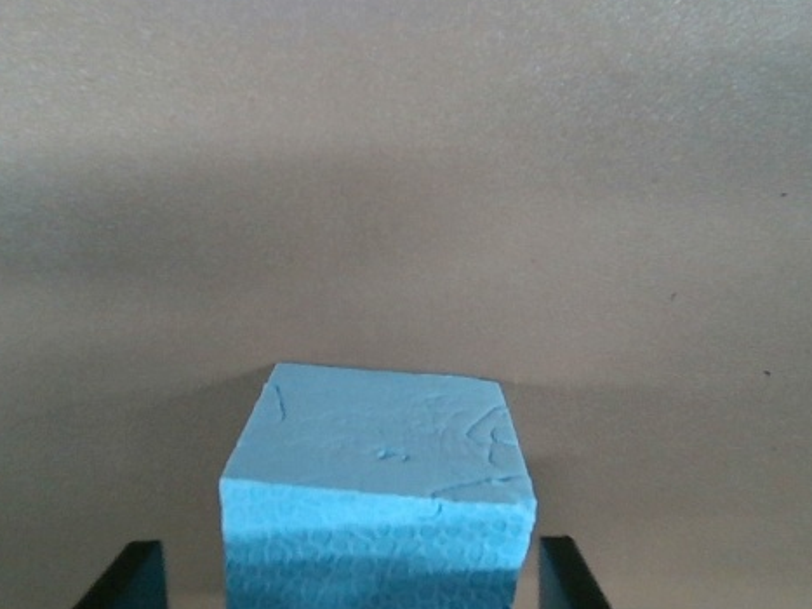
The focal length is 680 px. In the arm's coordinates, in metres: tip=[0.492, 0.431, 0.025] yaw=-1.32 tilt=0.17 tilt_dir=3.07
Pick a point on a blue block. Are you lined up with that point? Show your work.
Blue block: pixel (376, 535)
Spot straight below the gripper: (352, 555)
Offset right in the picture ≈ 0.008 m
Offset up in the picture ≈ 0.024 m
Picture right, in the arm's axes = (cos(yaw), sin(yaw)) = (cos(-1.32), sin(-1.32)) = (0.248, -0.969)
Picture up, in the arm's axes = (-sin(yaw), cos(yaw)) = (0.969, 0.248)
Move = offset right · picture right + offset up · picture up = 0.008 · (0.248, -0.969) + 0.024 · (0.969, 0.248) = (0.025, -0.002) m
New position = tip + move = (0.492, 0.431) + (0.025, -0.002) = (0.517, 0.429) m
Length of the move = √(0.025² + (-0.002)²) = 0.025 m
Lined up (within 0.02 m)? 0.025 ≥ 0.02, so no
